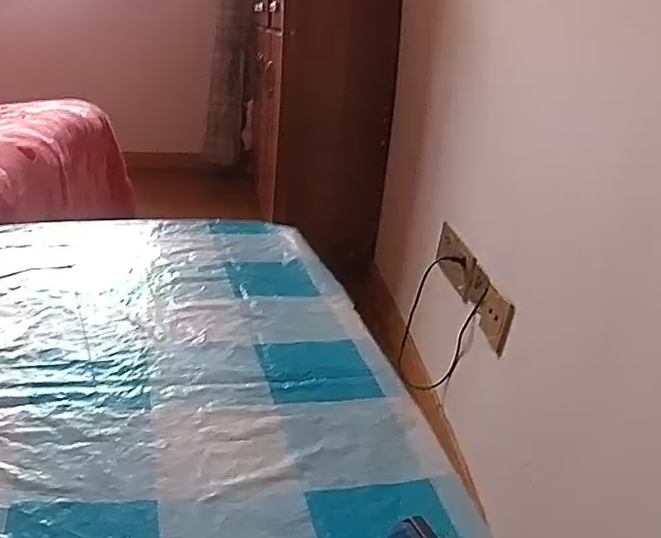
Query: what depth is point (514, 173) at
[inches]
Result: approx. 37.7in
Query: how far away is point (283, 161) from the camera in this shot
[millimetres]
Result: approx. 1582mm
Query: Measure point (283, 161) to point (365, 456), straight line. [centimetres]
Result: approx. 138.4cm
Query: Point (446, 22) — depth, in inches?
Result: approx. 46.9in
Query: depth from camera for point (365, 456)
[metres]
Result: approx. 0.252m
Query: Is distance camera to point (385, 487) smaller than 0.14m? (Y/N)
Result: N
